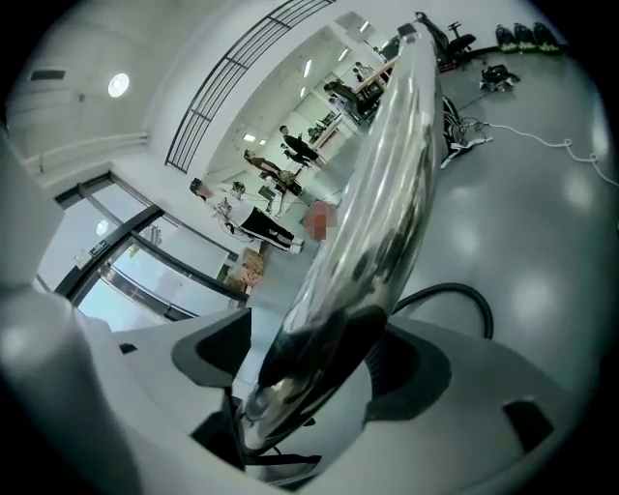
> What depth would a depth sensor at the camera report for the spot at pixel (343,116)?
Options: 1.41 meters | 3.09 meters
3.09 meters
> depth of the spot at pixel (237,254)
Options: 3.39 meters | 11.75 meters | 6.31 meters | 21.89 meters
3.39 meters
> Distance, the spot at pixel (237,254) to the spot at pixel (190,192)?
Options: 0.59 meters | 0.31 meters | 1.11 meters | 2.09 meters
2.09 meters
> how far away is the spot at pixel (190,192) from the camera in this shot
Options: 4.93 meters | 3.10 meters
3.10 meters
